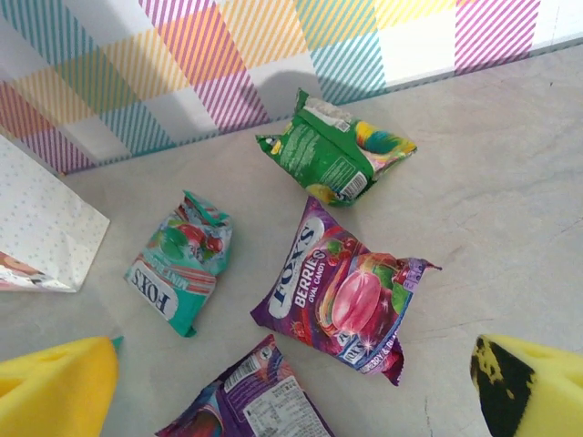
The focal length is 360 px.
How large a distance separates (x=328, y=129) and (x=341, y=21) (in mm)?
147

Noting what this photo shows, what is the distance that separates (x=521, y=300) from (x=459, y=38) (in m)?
0.321

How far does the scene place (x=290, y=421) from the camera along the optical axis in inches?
10.59

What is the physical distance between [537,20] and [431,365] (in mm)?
410

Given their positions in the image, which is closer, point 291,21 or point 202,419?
point 202,419

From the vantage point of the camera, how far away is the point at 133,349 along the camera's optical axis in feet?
1.284

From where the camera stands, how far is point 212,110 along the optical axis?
21.40 inches

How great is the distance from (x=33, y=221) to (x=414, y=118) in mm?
474

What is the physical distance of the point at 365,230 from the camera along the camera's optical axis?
37.6 cm

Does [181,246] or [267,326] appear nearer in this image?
[267,326]

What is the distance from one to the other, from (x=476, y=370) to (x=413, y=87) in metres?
0.448

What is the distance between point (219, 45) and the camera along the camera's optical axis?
45.8 cm

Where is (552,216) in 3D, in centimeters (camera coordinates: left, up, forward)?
(-23.9, 0.3, 31.9)

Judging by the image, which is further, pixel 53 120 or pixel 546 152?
pixel 53 120

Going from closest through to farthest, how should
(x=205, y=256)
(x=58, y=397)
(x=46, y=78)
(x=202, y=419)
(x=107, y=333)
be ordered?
(x=58, y=397), (x=202, y=419), (x=205, y=256), (x=107, y=333), (x=46, y=78)

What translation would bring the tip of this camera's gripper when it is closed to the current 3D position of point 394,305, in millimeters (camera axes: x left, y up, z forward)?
(-79, -29, 176)

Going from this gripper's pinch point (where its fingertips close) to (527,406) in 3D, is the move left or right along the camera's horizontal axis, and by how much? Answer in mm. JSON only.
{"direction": "right", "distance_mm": 48}

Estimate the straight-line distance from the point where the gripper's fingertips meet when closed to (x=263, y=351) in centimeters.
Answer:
23.5

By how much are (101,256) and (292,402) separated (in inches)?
13.85

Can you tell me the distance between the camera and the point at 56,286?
17.87 inches

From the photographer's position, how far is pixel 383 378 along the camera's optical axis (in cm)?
29.4

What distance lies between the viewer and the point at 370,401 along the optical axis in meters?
0.288

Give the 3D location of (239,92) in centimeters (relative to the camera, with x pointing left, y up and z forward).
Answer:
(6.9, 18.4, 51.5)

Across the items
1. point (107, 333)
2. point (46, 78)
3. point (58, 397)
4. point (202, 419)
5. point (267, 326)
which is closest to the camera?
point (58, 397)

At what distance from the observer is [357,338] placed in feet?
0.899

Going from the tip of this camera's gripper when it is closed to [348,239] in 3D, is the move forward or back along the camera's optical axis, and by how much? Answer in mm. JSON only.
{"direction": "forward", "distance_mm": 212}

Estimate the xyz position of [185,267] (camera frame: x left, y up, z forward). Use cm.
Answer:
(10.6, -5.0, 37.3)
